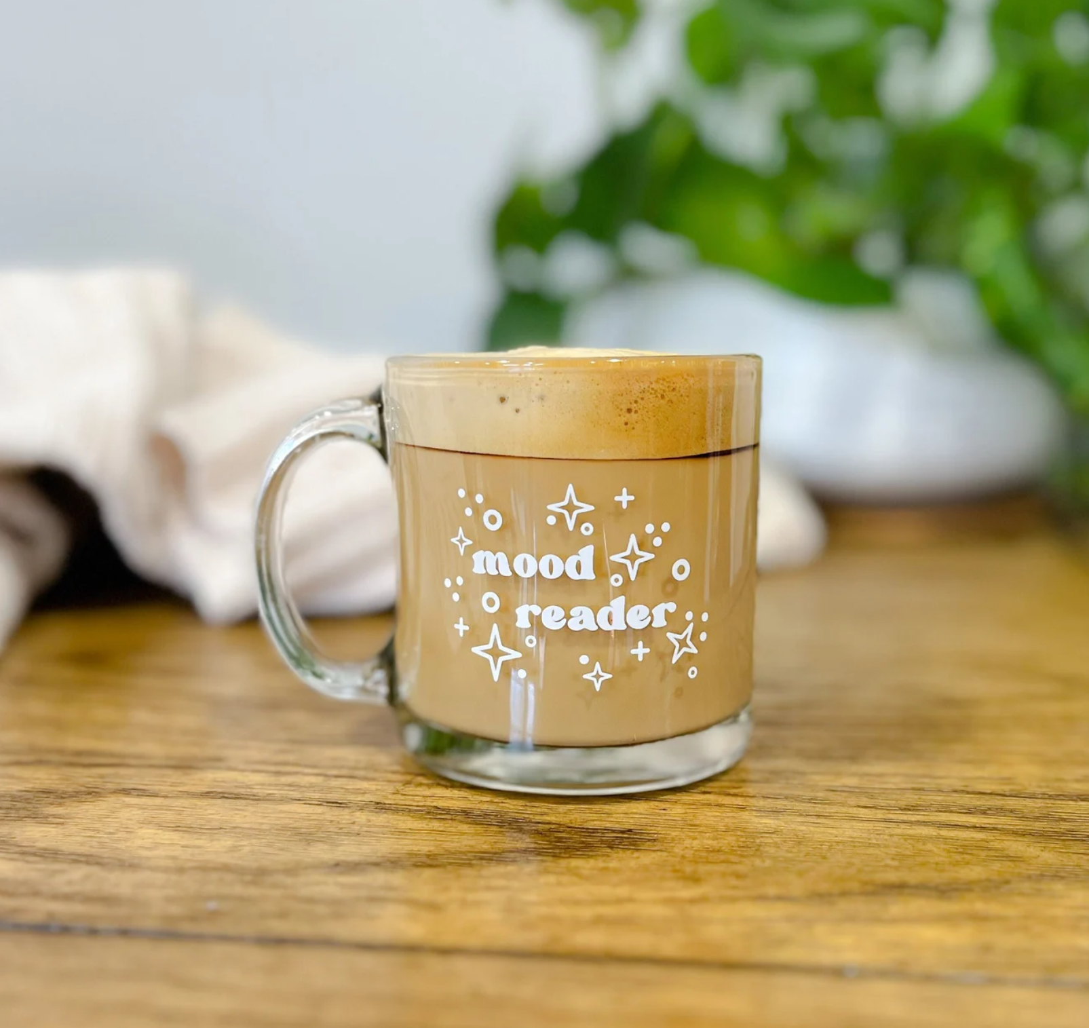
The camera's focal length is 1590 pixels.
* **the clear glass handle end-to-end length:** 0.063 m
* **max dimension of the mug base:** 0.068 m
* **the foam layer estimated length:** 0.075 m
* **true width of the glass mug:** 0.097 m
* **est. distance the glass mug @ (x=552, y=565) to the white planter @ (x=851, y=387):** 0.312 m
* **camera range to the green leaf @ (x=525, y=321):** 0.641 m
